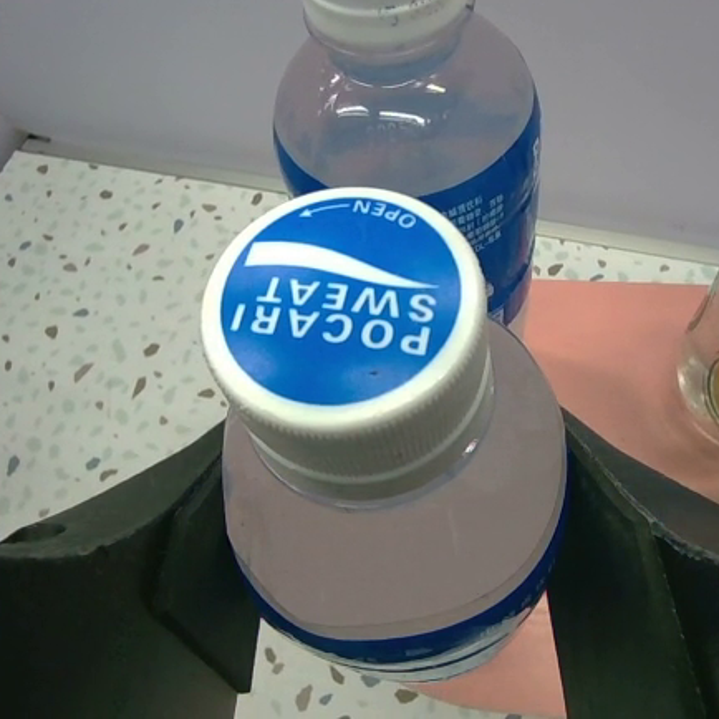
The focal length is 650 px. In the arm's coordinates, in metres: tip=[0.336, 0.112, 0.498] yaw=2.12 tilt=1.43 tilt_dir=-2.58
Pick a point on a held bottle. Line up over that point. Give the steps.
Held bottle: at (396, 502)
Spot straight below the gripper: (406, 409)
Error right in the picture ~ 0.004 m
Error up in the picture ~ -0.035 m
Picture right, in the arm's axes = (cos(yaw), sin(yaw)) = (cos(2.12), sin(2.12)) = (-0.522, 0.853)
Picture up, in the arm's axes = (-sin(yaw), cos(yaw)) = (-0.853, -0.522)
Move = error right * picture right + error up * picture up = 0.004 * (-0.522, 0.853) + (-0.035) * (-0.853, -0.522) = (0.028, 0.022) m
Goal = tip + move = (0.336, 0.112) + (0.028, 0.022) = (0.364, 0.134) m
Length of the move = sqrt(0.028**2 + 0.022**2) = 0.036 m
Lined up before moving (within 0.02 m)? 0.036 >= 0.02, so no
